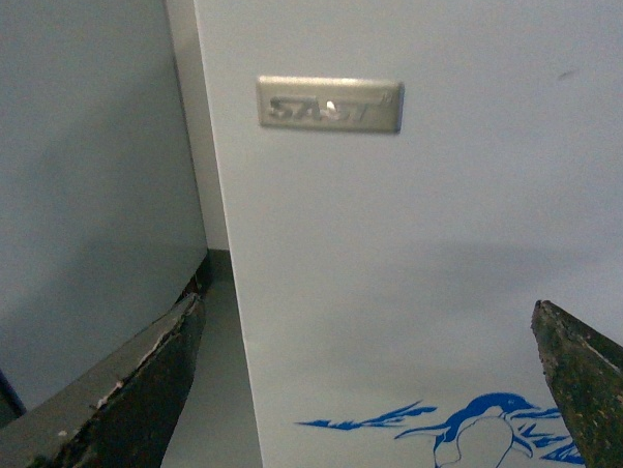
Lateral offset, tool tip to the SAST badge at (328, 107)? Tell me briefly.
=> 1.0 cm to the left.
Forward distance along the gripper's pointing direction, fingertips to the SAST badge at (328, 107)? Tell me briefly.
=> I'd say 13.3 cm.
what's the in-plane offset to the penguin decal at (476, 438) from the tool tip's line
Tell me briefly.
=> Jog 10.6 cm to the right and 23.7 cm down.
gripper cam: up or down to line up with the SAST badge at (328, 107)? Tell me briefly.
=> Needs to go up.
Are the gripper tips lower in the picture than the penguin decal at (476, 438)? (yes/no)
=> No.
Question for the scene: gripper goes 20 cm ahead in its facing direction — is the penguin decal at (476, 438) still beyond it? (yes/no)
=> No.
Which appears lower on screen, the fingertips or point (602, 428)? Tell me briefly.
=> In the picture, point (602, 428) appears lower than the fingertips.
